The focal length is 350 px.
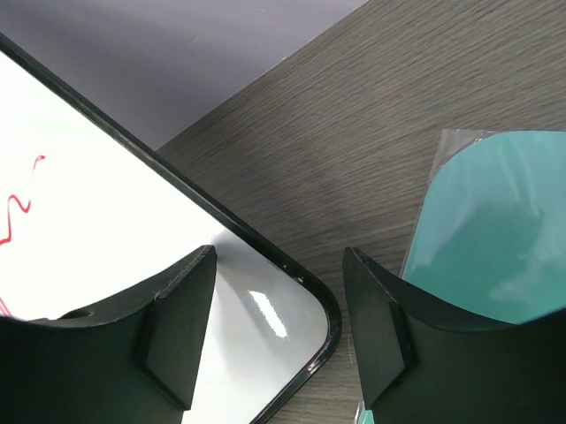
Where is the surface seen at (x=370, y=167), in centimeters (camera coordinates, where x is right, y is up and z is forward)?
(4.6, 2.4, 18.5)

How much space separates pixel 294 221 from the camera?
8.41 inches

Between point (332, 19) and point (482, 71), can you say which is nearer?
point (482, 71)

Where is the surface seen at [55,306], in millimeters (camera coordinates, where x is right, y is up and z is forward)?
(-116, -48, 174)

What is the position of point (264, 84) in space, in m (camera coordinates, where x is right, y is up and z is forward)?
(-0.015, 0.096, 0.260)

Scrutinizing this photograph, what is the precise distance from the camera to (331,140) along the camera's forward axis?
0.207 metres

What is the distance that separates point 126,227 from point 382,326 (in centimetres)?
11.8

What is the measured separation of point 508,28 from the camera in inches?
6.01

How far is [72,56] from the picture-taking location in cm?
24.3

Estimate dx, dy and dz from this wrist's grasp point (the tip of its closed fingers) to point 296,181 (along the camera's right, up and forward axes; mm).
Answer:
(11, 37, 70)

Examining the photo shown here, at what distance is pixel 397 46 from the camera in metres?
0.189

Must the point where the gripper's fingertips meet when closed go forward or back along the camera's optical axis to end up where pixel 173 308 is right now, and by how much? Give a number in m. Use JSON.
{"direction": "back", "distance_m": 0.057}

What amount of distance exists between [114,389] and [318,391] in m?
0.139

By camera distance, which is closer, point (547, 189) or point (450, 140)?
point (547, 189)

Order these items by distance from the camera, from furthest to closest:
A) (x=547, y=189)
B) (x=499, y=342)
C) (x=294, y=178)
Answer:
(x=294, y=178)
(x=547, y=189)
(x=499, y=342)

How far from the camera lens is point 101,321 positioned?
6.3 centimetres

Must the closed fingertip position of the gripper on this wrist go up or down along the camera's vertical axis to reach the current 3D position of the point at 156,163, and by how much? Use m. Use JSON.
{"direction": "up", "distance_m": 0.038}

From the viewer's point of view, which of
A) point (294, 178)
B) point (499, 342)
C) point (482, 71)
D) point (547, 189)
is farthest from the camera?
point (294, 178)

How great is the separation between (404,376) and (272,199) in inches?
6.55

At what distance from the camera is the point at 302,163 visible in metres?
0.218

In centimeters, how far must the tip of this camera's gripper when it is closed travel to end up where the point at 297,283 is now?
1.6

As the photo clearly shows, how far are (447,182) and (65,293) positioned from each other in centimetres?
19.1

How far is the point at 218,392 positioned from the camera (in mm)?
161

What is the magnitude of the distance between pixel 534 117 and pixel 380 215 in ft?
0.249

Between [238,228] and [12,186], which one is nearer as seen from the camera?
[238,228]

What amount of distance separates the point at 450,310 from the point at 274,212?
15.6 cm

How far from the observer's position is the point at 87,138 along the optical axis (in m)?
0.148
